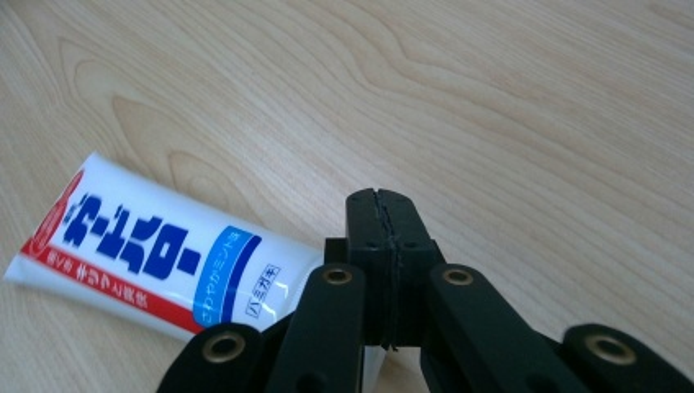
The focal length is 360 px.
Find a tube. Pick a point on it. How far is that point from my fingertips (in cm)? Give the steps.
Where the fingertips would meet: pixel (374, 217), depth ≈ 11.2 cm
Tube: pixel (154, 249), depth ≈ 12.5 cm
Ahead = object depth − fingertip depth = 12.5 − 11.2 = 1.3 cm
Right of the fingertips ≈ -7.6 cm
Down from the fingertips ≈ 1.2 cm
Distance = √(ahead² + right² + down²) = √(1.3² + (-7.6)² + 1.2²) = 7.8 cm
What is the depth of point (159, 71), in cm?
19.6
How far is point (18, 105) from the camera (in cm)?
19.6
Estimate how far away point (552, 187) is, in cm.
14.4
